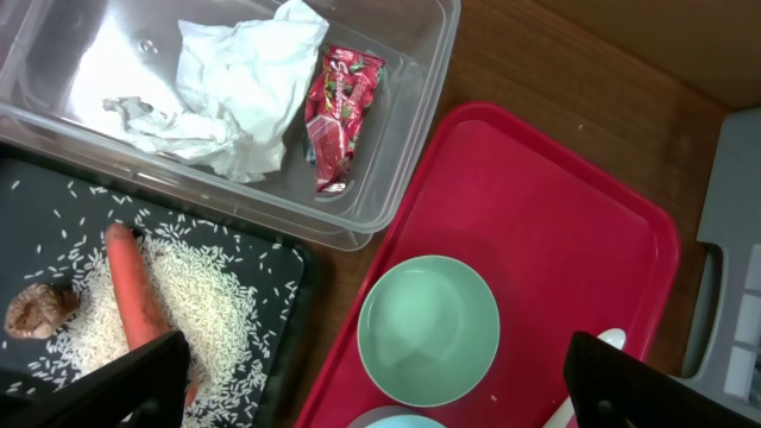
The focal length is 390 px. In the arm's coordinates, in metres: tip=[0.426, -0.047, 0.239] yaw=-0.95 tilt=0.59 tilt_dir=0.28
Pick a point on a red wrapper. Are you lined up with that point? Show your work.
Red wrapper: pixel (339, 96)
Where the gripper would land: (315, 278)
Offset right in the image ≈ 0.014 m
Offset up in the image ≈ 0.154 m
Image right, in the arm's axes = (cos(yaw), sin(yaw)) = (cos(-0.95), sin(-0.95)) = (0.582, -0.813)
Image up, in the arm's axes = (-sin(yaw), cos(yaw)) = (0.813, 0.582)
Move = offset right * image right + offset up * image up = 0.014 * (0.582, -0.813) + 0.154 * (0.813, 0.582) = (0.133, 0.078) m
Goal = tip + move = (0.426, -0.047) + (0.133, 0.078) = (0.559, 0.031) m
Distance to move = sqrt(0.133^2 + 0.078^2) = 0.154 m
Lined up (within 0.02 m)? 0.154 >= 0.02, so no
